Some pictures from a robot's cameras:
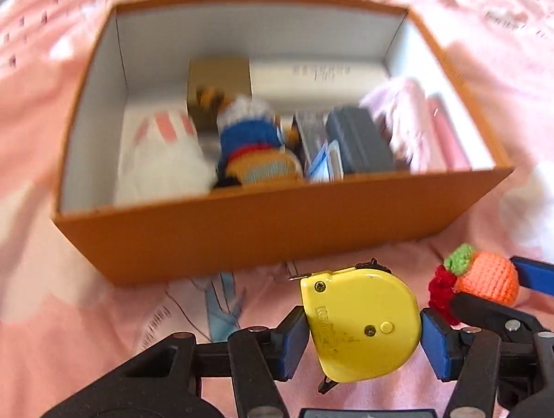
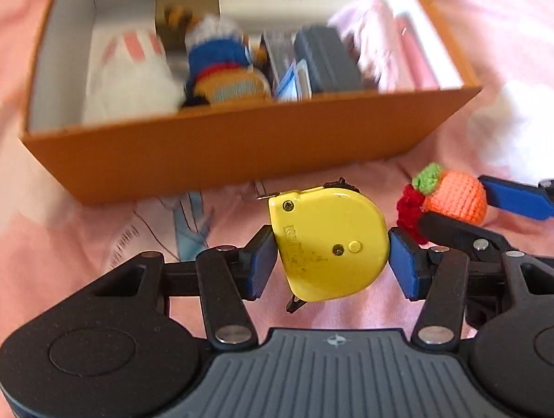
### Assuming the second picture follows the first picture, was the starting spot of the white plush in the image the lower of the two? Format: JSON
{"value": "yes"}

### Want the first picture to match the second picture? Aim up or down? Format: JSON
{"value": "down"}

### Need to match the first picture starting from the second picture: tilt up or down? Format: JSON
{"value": "up"}

